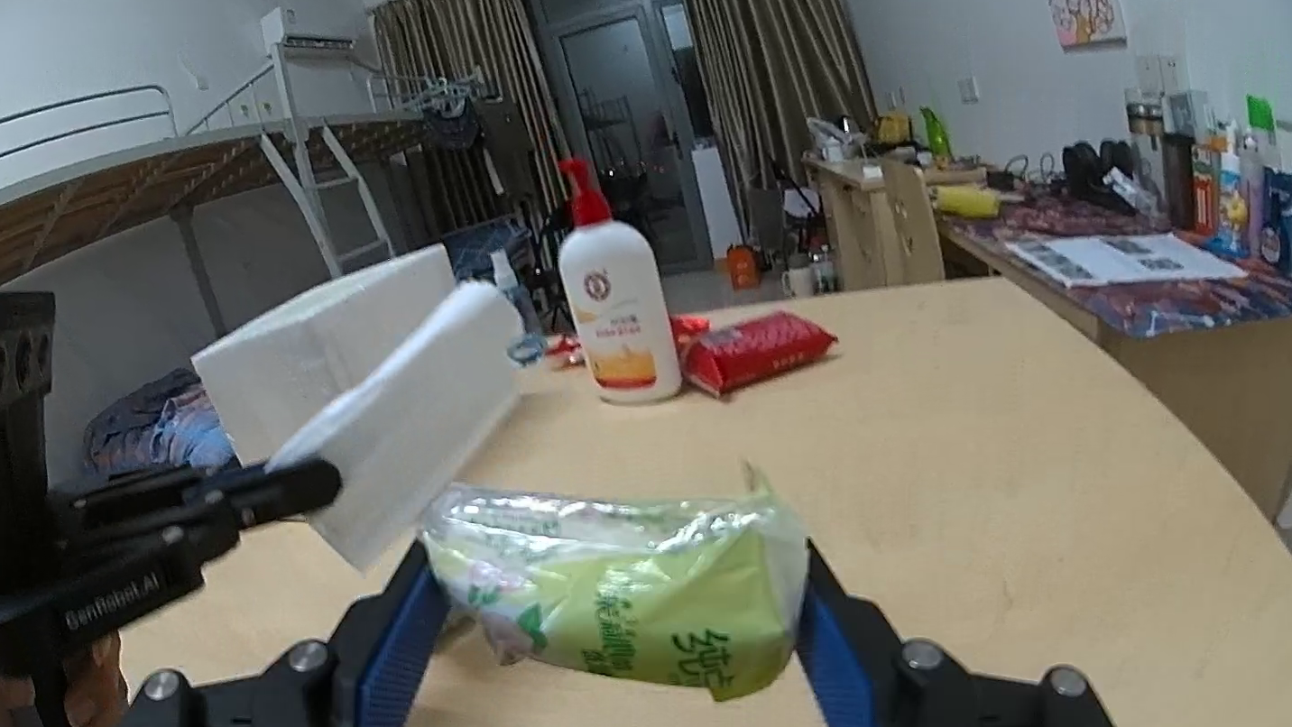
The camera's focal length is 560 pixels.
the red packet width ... 5.0 cm
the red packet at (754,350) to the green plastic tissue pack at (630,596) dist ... 35.6 cm
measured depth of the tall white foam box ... 32.5 cm
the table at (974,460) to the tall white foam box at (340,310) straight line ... 40.2 cm
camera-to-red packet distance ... 42.0 cm
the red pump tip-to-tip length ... 19.7 cm
